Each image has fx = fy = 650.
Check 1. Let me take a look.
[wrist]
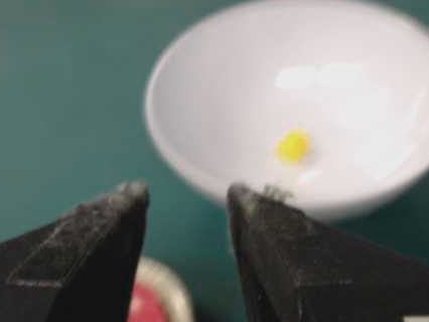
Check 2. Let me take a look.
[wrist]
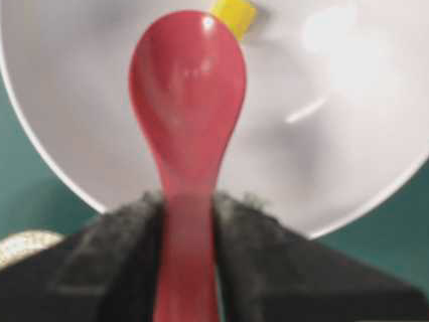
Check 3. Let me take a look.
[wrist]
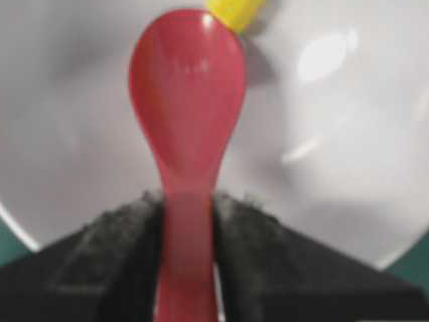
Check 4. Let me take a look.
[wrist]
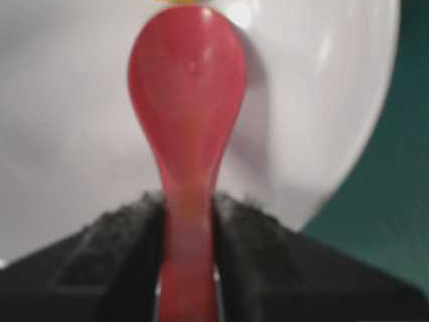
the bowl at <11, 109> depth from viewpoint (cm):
21.3
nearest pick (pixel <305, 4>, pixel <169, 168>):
pixel <169, 168>
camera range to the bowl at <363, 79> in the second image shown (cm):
23.3
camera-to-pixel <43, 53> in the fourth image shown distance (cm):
22.1
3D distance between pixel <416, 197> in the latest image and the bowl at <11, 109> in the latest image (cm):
14.3
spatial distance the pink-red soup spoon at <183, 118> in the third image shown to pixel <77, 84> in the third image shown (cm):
5.6
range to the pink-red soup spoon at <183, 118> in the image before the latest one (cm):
17.8
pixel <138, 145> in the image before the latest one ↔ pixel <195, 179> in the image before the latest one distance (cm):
5.6
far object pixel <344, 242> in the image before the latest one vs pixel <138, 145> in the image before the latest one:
pixel <138, 145> in the image before the latest one
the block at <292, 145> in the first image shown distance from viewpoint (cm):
35.4
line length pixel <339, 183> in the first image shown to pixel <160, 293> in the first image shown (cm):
11.5
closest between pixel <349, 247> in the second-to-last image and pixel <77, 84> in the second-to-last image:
pixel <349, 247> in the second-to-last image
